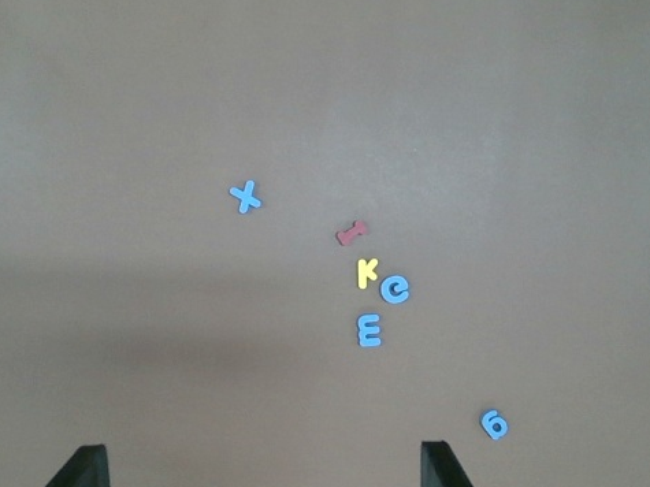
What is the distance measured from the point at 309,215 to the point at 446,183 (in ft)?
0.513

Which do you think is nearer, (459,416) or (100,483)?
(100,483)

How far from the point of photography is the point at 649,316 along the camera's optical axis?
2.012 ft

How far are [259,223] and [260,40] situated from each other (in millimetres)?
201

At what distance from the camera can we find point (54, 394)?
23.54 inches

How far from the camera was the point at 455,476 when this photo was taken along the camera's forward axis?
0.412ft

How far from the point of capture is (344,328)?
1.982 feet

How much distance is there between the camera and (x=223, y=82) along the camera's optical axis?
1.915ft

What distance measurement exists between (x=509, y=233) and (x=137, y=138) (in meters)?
0.430

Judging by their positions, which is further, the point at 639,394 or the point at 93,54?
the point at 639,394

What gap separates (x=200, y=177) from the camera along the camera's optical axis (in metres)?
0.589

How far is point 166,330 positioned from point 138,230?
0.388 ft

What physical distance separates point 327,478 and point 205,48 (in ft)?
1.670

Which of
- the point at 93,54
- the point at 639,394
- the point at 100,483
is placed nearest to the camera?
the point at 100,483

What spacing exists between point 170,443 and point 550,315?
46.4 cm

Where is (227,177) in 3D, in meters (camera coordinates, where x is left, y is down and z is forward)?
(0.109, -0.074, 0.590)

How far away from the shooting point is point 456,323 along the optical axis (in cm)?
60.7

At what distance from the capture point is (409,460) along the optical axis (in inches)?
24.22

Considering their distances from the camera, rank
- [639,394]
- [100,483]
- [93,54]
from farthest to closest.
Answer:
1. [639,394]
2. [93,54]
3. [100,483]

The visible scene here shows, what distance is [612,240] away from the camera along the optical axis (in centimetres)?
60.7

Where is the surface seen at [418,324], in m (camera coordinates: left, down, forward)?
(-0.105, 0.093, 0.606)

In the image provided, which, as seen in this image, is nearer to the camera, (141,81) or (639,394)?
(141,81)

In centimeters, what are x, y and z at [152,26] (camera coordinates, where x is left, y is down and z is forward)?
(19.0, -23.8, 57.7)
